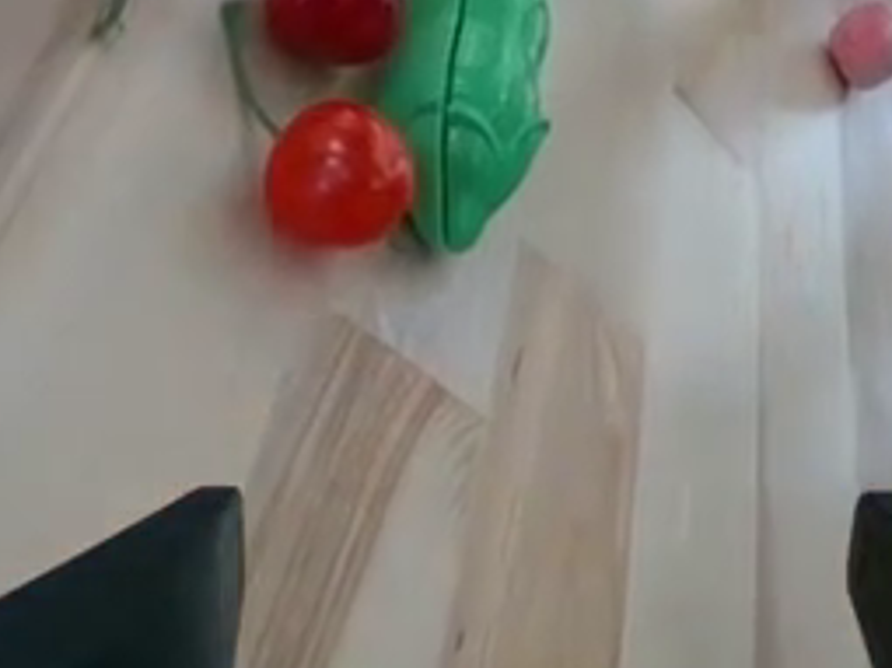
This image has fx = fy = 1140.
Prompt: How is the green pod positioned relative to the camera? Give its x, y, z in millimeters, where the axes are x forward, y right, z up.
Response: (210, 1, 45)

